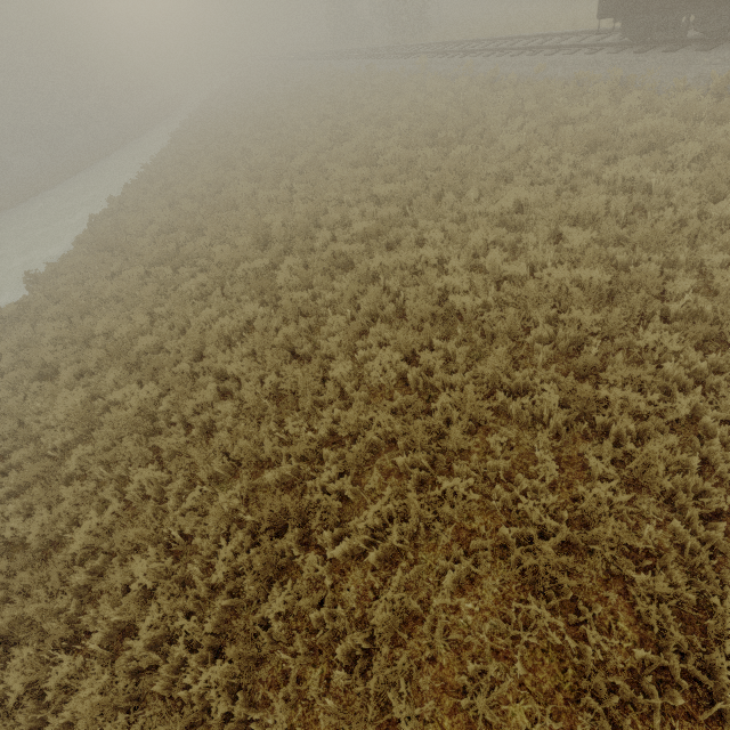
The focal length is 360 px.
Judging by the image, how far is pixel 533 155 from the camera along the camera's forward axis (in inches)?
388

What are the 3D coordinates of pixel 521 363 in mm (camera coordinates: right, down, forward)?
(2498, -27, 5812)

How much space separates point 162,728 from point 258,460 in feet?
10.9

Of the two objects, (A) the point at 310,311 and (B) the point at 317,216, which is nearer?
(A) the point at 310,311

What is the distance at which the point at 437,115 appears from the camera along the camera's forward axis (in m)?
14.8

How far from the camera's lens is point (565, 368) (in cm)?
584

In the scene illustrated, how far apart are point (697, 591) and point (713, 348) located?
11.3 ft

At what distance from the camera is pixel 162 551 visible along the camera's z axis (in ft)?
17.7

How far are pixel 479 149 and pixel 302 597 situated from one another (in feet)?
41.2

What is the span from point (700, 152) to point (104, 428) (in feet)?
46.1

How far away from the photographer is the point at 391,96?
19.6 m

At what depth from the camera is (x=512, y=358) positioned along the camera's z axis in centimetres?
627

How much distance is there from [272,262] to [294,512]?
8.11 meters

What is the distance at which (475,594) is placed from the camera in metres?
4.21

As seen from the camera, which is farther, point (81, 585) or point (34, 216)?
point (34, 216)

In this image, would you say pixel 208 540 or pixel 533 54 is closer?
pixel 208 540

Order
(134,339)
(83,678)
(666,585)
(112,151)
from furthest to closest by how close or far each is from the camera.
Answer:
(112,151)
(134,339)
(83,678)
(666,585)

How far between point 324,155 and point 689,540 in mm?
16989

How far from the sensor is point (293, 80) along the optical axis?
108 ft

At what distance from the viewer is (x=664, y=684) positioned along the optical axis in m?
3.35

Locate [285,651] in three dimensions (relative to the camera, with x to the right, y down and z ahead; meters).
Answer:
(-0.95, 3.43, 4.36)

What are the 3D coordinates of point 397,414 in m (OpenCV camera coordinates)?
(0.54, 0.83, 6.09)

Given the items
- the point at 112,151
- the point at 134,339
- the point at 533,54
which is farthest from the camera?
the point at 112,151
